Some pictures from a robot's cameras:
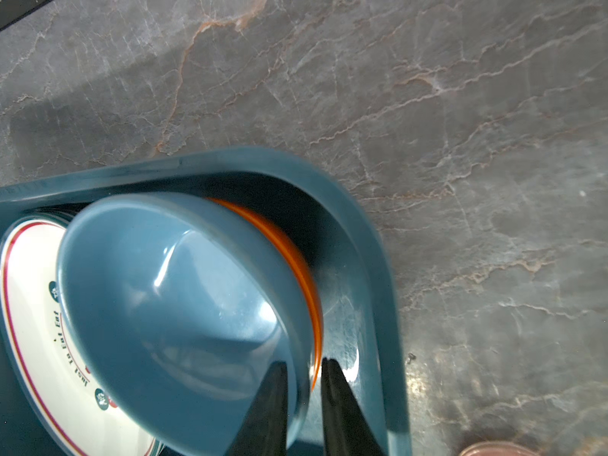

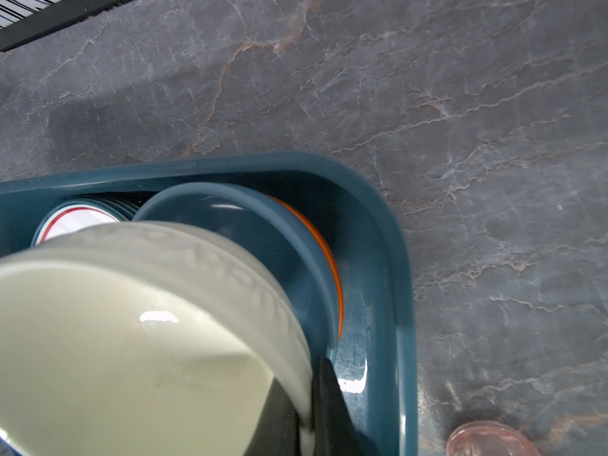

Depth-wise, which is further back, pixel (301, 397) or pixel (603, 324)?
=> pixel (603, 324)
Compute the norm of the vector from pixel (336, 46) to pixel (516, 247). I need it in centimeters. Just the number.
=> 16.0
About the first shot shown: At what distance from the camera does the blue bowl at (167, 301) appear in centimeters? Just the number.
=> 13.3
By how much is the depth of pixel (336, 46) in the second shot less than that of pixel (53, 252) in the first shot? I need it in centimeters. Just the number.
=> 3.7
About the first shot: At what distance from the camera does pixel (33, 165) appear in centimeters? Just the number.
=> 24.3
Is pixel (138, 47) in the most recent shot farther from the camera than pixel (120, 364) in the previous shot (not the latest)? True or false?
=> true
